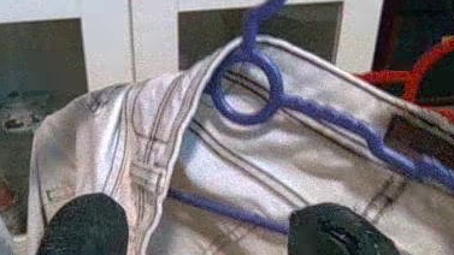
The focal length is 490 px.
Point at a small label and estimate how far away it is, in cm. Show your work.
Position in the image: (410, 138)
Edges: (414, 160), (429, 131)
Size in pixels = √((429 - 414)² + (160 - 131)²) = 33 px
Real size ≈ 1.6 cm
Distance from the camera = focal length · real size / size in pixels = 490 · 1.6 / 33 = 23.8 cm
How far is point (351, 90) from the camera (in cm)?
25.4
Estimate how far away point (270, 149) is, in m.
0.275
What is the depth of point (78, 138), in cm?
31.0
